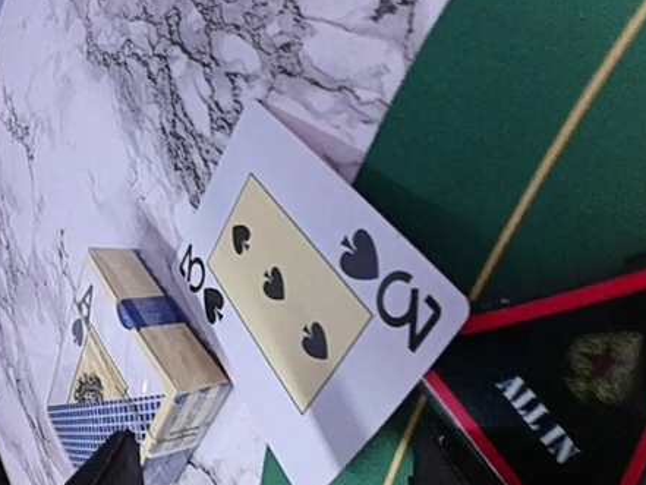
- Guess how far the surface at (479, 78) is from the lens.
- ~3.7 inches.
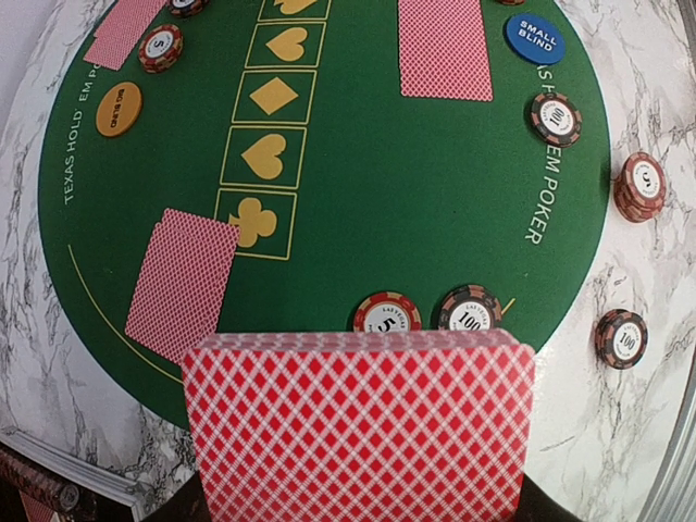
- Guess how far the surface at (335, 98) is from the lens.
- ~9.0 inches.
